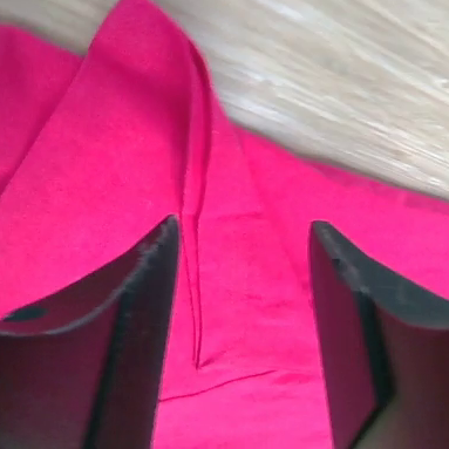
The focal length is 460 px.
- Is the red cloth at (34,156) further left than the gripper is? True or false?
- true
- How far past the fingertips, in the pointing direction, is the red cloth? Answer in m.
- 0.038 metres
